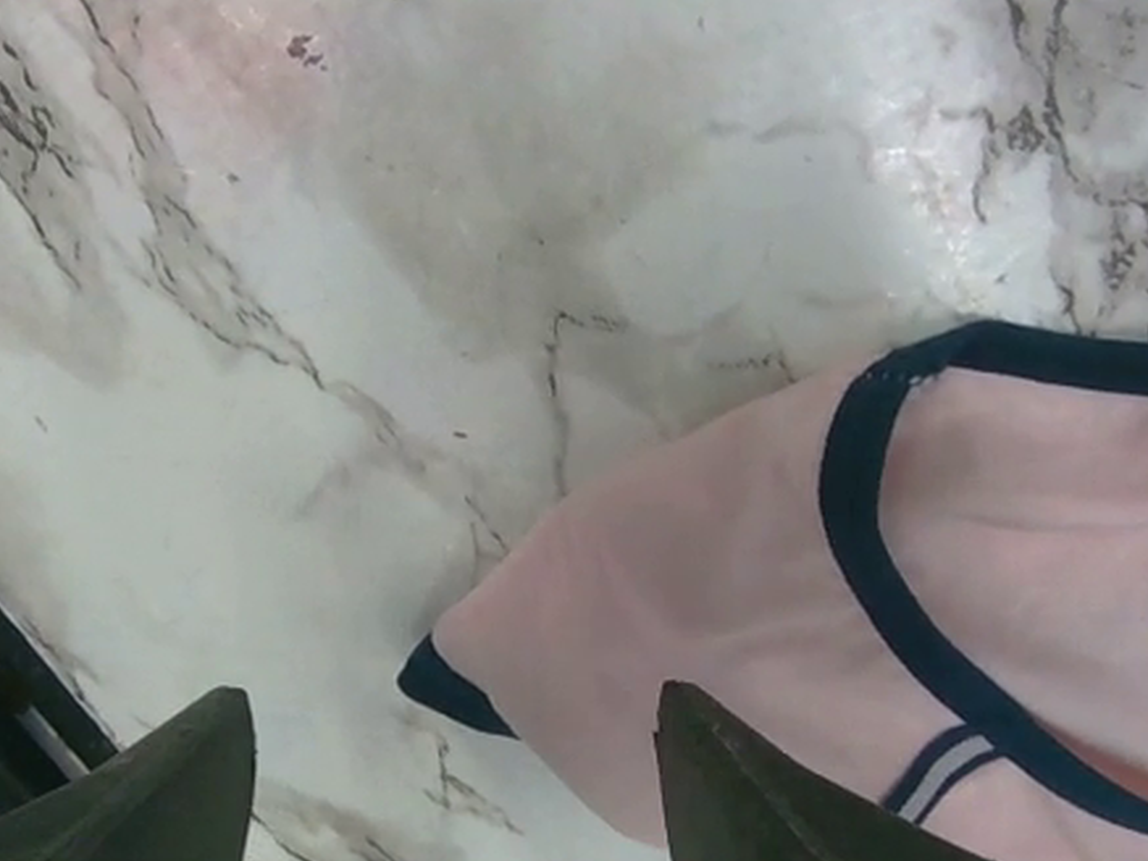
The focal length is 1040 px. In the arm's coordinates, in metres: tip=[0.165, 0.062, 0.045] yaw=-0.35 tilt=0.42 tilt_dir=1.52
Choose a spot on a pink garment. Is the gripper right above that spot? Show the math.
Pink garment: pixel (1004, 570)
Where the gripper would land: (476, 626)
Gap right in the picture ≈ 0.084 m
Gap up in the picture ≈ 0.010 m
Picture right, in the arm's axes = (cos(yaw), sin(yaw)) = (cos(-0.35), sin(-0.35)) = (0.939, -0.343)
Picture up, in the arm's axes = (-sin(yaw), cos(yaw)) = (0.343, 0.939)
Move = gap right · picture right + gap up · picture up = 0.084 · (0.939, -0.343) + 0.010 · (0.343, 0.939) = (0.082, -0.019) m
New position = tip + move = (0.165, 0.062) + (0.082, -0.019) = (0.247, 0.043) m
Distance to move = √(0.082² + (-0.019)²) = 0.084 m
Lined up (within 0.02 m)? 0.084 ≥ 0.02, so no
